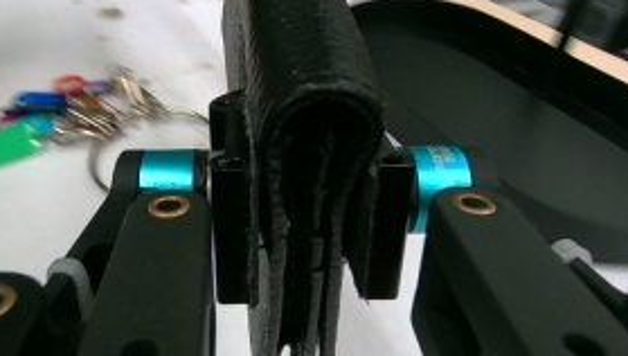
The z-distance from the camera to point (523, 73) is 16.2 inches.
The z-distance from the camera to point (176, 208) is 3.0 inches.
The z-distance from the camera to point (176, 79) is 14.8 inches.
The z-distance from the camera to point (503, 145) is 13.6 inches.
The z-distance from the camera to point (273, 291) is 3.6 inches.
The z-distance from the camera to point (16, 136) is 11.4 inches.
